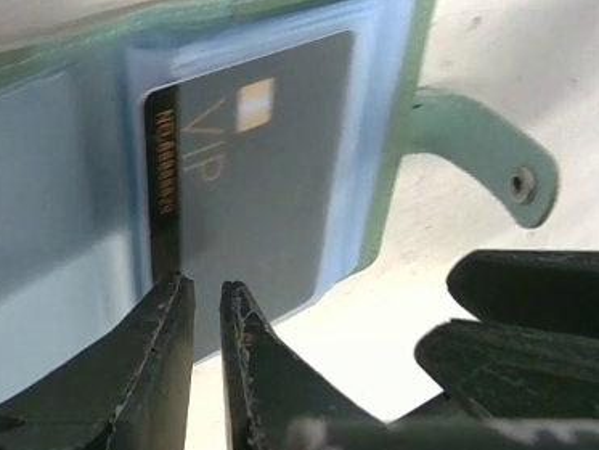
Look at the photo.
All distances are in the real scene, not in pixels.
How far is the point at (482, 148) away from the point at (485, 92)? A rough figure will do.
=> 3 centimetres
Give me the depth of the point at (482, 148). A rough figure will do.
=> 19 centimetres
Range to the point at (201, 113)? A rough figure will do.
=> 14 centimetres
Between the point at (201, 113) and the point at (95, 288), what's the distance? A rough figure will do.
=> 5 centimetres
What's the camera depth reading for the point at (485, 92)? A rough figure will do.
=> 22 centimetres
